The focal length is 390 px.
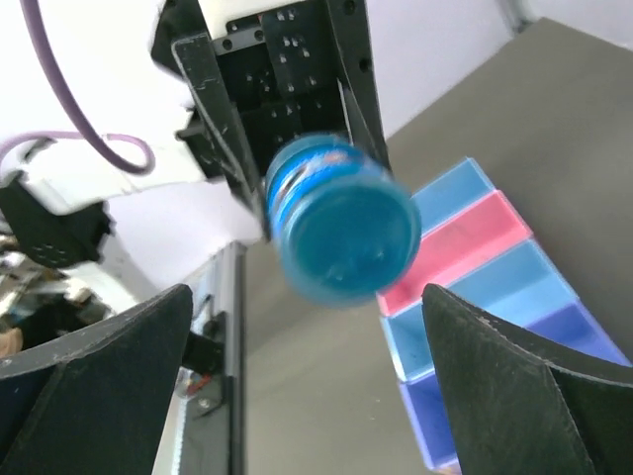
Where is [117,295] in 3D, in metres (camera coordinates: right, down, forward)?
(-0.271, 0.074, 0.523)

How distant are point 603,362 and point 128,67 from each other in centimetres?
76.0

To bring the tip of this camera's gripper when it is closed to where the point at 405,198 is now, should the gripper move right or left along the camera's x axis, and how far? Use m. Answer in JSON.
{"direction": "right", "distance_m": 0.041}

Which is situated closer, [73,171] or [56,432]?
[56,432]

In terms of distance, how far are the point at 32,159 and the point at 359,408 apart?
457 millimetres

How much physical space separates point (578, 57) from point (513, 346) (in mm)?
611

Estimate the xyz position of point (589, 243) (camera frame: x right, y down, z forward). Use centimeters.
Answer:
(28.0, 0.3, 39.2)

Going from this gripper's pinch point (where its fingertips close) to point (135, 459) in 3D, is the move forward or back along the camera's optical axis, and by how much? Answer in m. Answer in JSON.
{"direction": "back", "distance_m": 0.047}

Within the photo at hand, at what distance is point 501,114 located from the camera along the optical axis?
22.46 inches

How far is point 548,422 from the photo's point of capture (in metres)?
0.07

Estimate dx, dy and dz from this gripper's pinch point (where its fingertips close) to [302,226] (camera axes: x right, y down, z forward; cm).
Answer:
(-0.2, -2.6, 1.2)

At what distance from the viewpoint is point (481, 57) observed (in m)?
0.72

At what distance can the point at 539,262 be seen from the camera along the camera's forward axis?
383mm

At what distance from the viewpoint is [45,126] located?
69.1 centimetres

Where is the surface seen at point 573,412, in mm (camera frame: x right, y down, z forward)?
(43, 29, 64)

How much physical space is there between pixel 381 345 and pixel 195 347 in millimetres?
343

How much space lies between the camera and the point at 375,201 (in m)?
0.16

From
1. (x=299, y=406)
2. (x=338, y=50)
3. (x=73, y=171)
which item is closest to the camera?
(x=338, y=50)

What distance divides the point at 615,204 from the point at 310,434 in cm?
44.0

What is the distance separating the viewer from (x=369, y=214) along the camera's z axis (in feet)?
0.53

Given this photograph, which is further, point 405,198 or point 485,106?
point 485,106

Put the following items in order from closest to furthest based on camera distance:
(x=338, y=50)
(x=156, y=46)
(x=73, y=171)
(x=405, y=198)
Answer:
1. (x=405, y=198)
2. (x=338, y=50)
3. (x=156, y=46)
4. (x=73, y=171)

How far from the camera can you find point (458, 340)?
114 millimetres

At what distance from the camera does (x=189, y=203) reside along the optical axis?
0.86m

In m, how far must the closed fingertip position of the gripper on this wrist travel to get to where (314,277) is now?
0.02

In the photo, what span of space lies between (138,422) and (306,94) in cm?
21.2

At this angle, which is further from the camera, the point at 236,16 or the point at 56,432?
the point at 236,16
